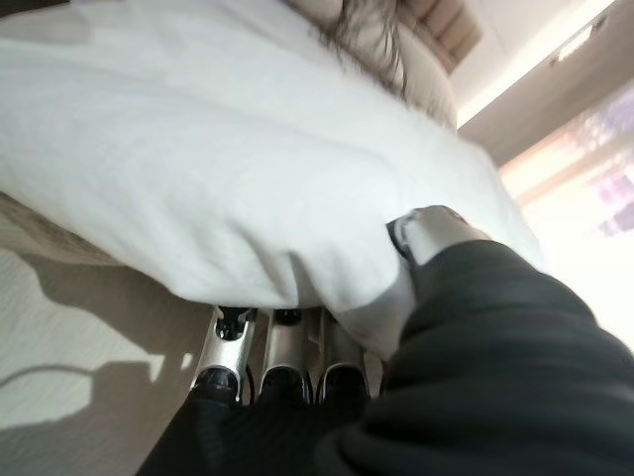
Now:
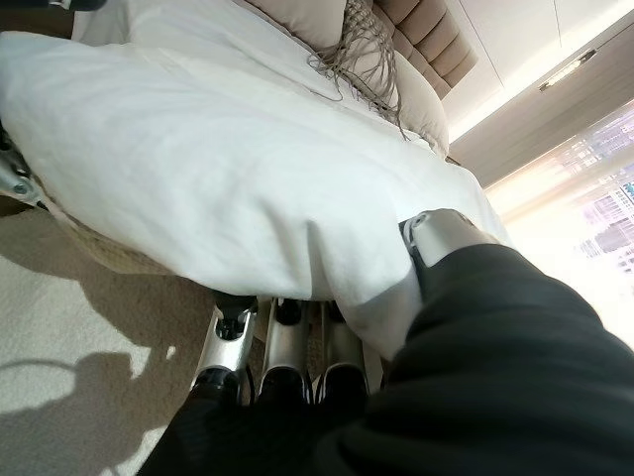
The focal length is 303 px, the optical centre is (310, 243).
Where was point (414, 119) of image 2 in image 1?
[421, 94]
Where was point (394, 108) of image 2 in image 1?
[400, 83]
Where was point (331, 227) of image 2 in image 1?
moved
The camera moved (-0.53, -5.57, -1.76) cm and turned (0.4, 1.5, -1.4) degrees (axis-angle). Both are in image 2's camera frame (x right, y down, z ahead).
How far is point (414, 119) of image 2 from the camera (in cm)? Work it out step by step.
In image 1: (421, 94)
Lens distortion: small
With the camera's turn undone = (421, 94) rotated by (-0.4, -1.5, 1.4) degrees = (415, 101)
Shift in y = 101 - 119 = -18 px
Pixels from centre = 101 - 243 = -142 px
Depth = (focal length * move down - pixels from centre * move ahead) / shift = (303 * (-5.57) - (-142) * (-1.76)) / (-18) = (-1687.71 - 249.92) / (-18) = -1937.63 / (-18) = 107.6 cm
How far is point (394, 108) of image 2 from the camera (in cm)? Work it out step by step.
In image 1: (400, 83)
Lens distortion: small
With the camera's turn undone = (400, 83) rotated by (-0.4, -1.5, 1.4) degrees = (395, 89)
Shift in y = 89 - 108 = -19 px
Pixels from centre = 89 - 243 = -154 px
Depth = (focal length * move down - pixels from centre * move ahead) / shift = (303 * (-5.57) - (-154) * (-1.76)) / (-19) = (-1687.71 - 271.04) / (-19) = -1958.75 / (-19) = 103.1 cm
